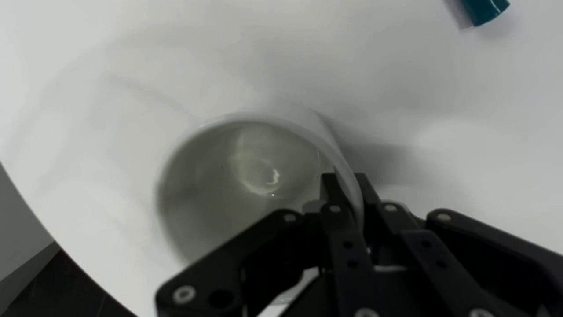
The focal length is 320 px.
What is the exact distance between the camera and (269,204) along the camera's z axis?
0.218 meters

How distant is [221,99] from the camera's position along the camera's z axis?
0.703 ft

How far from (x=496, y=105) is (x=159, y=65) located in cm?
21.2

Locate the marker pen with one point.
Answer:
[483, 9]

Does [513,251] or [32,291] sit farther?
[32,291]

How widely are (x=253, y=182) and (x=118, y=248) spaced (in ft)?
0.466

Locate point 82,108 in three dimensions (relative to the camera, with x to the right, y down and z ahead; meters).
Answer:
(-0.142, -0.036, 0.227)

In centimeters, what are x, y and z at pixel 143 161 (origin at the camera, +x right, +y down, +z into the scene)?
(-10.4, 0.1, 23.7)

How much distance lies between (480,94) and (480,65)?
0.017 m

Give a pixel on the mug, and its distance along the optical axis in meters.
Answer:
(259, 176), 0.215 meters

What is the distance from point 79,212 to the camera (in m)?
0.261

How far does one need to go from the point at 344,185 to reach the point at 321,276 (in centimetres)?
6.3

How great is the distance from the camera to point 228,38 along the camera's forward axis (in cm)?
20.0

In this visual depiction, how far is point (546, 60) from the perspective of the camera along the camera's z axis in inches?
7.25

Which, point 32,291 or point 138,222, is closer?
point 138,222

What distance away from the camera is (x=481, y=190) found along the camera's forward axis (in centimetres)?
21.5

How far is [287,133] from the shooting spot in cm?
20.6

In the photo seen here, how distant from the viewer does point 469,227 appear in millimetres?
113

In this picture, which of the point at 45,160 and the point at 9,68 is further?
the point at 45,160
